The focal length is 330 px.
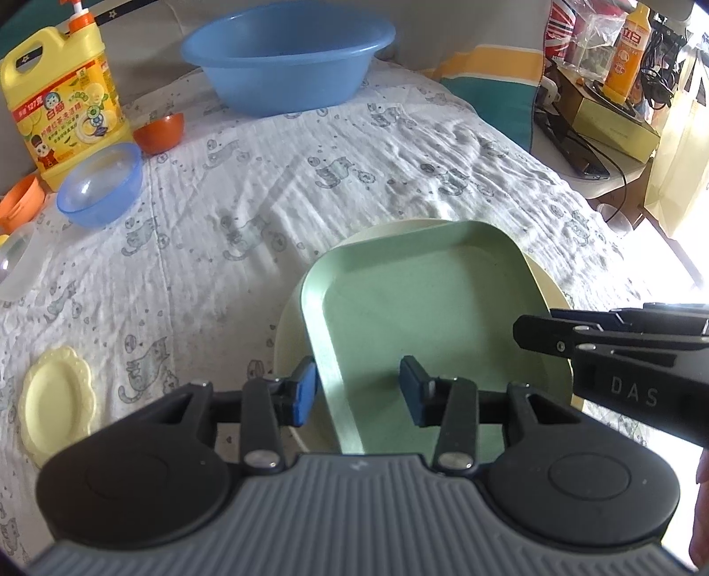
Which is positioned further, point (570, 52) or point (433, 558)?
point (570, 52)

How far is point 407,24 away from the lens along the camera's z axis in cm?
43.8

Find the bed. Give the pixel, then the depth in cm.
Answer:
(275,186), 28.2 cm

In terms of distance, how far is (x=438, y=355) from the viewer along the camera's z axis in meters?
0.169

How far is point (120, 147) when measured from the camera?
26.4 centimetres

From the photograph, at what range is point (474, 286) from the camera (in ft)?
0.616

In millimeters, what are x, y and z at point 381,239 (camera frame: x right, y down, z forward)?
(13, -25, 184)

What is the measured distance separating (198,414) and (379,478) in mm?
49

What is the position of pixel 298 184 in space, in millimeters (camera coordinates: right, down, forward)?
(-52, -88, 281)

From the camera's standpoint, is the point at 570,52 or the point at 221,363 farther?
the point at 570,52

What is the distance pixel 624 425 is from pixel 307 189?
32.1cm

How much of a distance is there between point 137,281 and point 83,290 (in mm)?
64

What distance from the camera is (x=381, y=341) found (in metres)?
0.171

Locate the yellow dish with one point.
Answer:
[58,399]

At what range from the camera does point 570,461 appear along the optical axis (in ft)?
0.166

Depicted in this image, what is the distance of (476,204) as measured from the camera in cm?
27.2

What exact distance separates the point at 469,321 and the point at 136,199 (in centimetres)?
32.0

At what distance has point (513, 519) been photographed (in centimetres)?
4.1

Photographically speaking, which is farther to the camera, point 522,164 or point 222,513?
point 522,164
